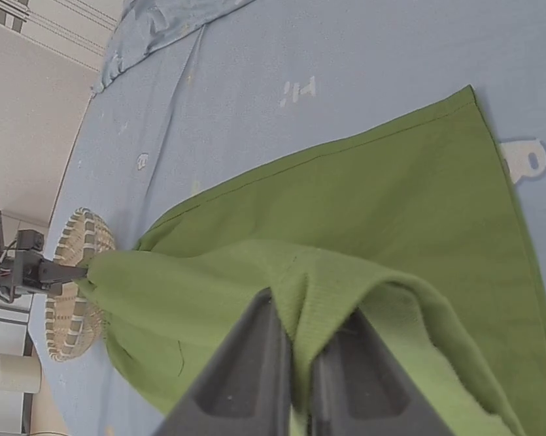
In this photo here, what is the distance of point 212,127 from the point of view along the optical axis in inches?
18.52

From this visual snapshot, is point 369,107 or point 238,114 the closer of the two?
point 369,107

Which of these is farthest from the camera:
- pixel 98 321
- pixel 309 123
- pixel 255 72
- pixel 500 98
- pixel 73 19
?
pixel 73 19

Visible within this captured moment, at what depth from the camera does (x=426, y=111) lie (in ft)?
0.781

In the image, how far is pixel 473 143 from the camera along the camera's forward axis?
0.684 feet

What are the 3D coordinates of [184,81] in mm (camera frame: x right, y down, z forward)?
(-167, -243, 582)

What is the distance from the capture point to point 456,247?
21.0 centimetres

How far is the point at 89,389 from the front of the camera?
0.604 meters

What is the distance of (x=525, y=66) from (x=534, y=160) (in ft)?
0.231

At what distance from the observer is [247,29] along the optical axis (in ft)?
1.529

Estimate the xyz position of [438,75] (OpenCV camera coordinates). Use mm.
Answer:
(134, -108, 236)

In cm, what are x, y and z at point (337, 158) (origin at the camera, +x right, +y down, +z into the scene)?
(5.6, -5.0, 29.0)

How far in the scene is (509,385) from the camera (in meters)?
0.170

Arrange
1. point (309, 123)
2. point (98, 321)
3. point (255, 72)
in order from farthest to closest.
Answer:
point (98, 321) → point (255, 72) → point (309, 123)

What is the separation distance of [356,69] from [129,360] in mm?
437

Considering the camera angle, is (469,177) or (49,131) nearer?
(469,177)

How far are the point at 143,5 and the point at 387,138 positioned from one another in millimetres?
835

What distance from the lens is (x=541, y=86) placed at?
0.177m

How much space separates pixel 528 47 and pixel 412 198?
141mm

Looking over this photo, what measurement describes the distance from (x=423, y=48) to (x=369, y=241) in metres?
0.169

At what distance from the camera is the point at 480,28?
0.210 metres

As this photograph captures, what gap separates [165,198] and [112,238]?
0.526 feet
